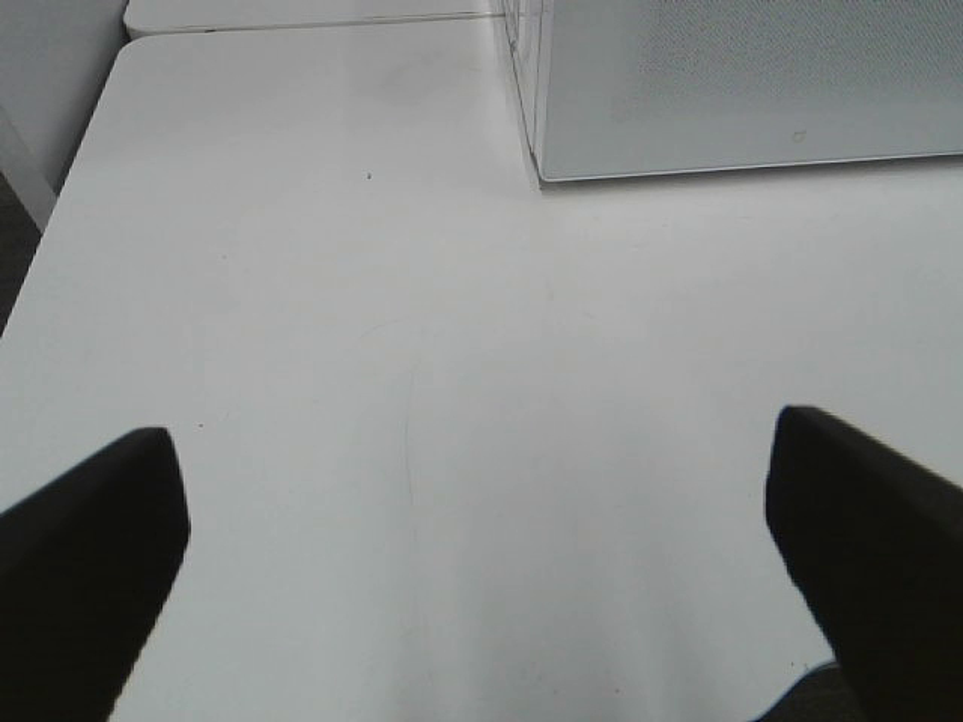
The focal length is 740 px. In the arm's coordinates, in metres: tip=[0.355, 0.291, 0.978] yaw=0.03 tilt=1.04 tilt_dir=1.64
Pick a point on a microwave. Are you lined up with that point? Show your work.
Microwave: at (637, 86)
Spot straight below the gripper: below the picture
Error right in the picture ≈ 0.095 m
Error up in the picture ≈ 0.366 m
Picture right, in the arm's axes = (cos(yaw), sin(yaw)) = (cos(0.03), sin(0.03)) = (1.000, 0.030)
Picture up, in the arm's axes = (-sin(yaw), cos(yaw)) = (-0.030, 1.000)
Move = error right · picture right + error up · picture up = 0.095 · (1.000, 0.030) + 0.366 · (-0.030, 1.000) = (0.084, 0.369) m
Goal = tip + move = (0.355, 0.291) + (0.084, 0.369) = (0.439, 0.660) m
Distance to move = √(0.084² + 0.369²) = 0.378 m
Lined up (within 0.02 m)? 0.378 ≥ 0.02, so no
